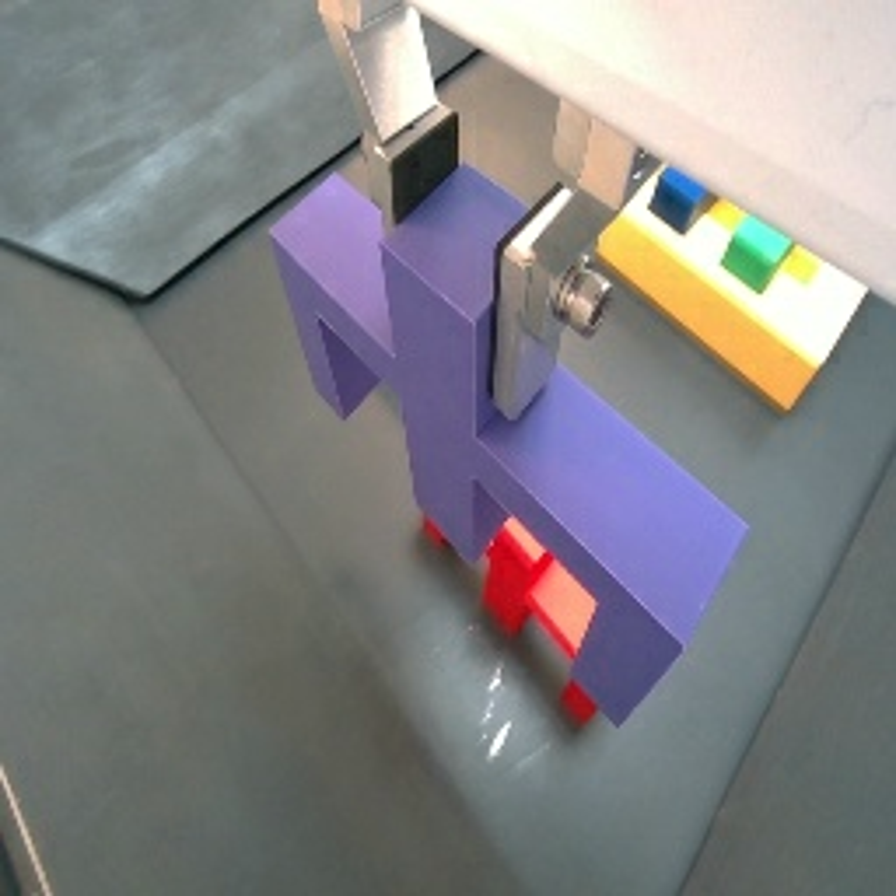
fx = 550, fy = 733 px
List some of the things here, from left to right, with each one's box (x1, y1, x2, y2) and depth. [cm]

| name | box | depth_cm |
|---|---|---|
| black mat | [0, 0, 357, 298] | 50.0 |
| black mat | [0, 252, 522, 896] | 27.6 |
| black mat | [140, 56, 896, 896] | 34.3 |
| red plastic block | [424, 518, 448, 546] | 41.2 |
| red plastic block | [483, 518, 553, 634] | 32.0 |
| red plastic block | [528, 560, 598, 658] | 32.5 |
| red plastic block | [560, 682, 598, 724] | 35.0 |
| yellow and white block | [598, 175, 864, 410] | 42.9 |
| blue block | [651, 168, 714, 234] | 45.4 |
| black mat | [686, 458, 896, 896] | 30.6 |
| green block | [721, 217, 791, 290] | 42.6 |

